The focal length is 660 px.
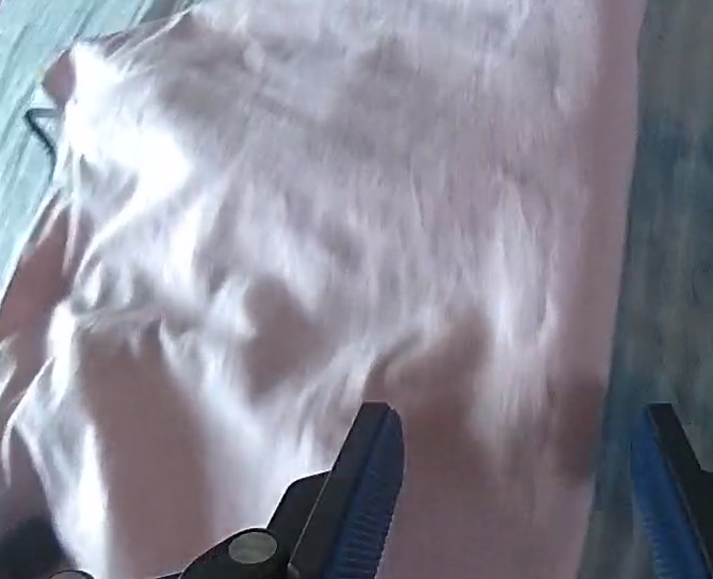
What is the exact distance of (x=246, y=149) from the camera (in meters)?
0.192

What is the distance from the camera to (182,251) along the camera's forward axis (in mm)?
194

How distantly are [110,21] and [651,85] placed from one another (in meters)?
0.316

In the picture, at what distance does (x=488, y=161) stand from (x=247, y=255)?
0.070m

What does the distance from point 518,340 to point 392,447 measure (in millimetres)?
38

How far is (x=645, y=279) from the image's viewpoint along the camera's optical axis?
14.0 cm

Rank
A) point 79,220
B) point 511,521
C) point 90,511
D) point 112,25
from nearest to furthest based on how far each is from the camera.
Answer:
point 511,521 < point 90,511 < point 79,220 < point 112,25

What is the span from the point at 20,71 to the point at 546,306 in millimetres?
434

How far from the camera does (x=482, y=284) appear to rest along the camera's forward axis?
0.466 feet

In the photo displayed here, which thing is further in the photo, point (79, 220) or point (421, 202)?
point (79, 220)

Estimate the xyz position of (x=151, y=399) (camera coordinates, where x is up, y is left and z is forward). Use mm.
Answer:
(-31, 60, 181)

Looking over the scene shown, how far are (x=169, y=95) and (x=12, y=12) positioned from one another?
425 mm

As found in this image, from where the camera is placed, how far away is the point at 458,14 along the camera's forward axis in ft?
0.560

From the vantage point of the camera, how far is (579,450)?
12.5 cm

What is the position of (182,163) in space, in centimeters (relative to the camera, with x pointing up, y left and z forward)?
(3.9, 5.8, 20.6)

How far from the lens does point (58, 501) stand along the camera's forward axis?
188 mm

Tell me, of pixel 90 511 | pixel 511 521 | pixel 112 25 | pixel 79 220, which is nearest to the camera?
pixel 511 521

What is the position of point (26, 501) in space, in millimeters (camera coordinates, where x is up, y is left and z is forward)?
(-73, 120, 201)

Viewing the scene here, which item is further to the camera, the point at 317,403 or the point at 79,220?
the point at 79,220

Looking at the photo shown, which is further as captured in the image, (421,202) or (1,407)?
(1,407)

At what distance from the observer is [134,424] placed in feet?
0.588

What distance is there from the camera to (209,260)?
18.6 cm
